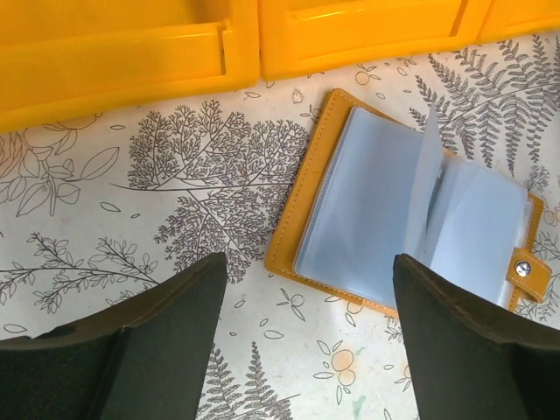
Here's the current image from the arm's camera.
**Question:** In this image, which is closer: the spot at (493, 19) or the spot at (194, 353)?
**Answer:** The spot at (194, 353).

**Question:** In this image, which is closer: the spot at (521, 211) or the spot at (424, 301)?
**Answer:** The spot at (424, 301).

**Question:** In this image, which is closer: the spot at (437, 385) or the spot at (461, 73)?
**Answer:** The spot at (437, 385).

**Question:** How far off is the spot at (461, 73) from the spot at (424, 301)? I need it in m.
**Answer:** 0.179 m.

**Question:** Let me know the depth of the spot at (163, 177). I need it in m.
**Answer:** 0.184 m.

**Question:** I want to know how far the spot at (194, 353) is from the spot at (493, 19). I need it in m.
**Answer:** 0.211 m.

**Question:** How far is the spot at (163, 177) located from the spot at (437, 385)? I need it in m.
**Answer:** 0.145 m.

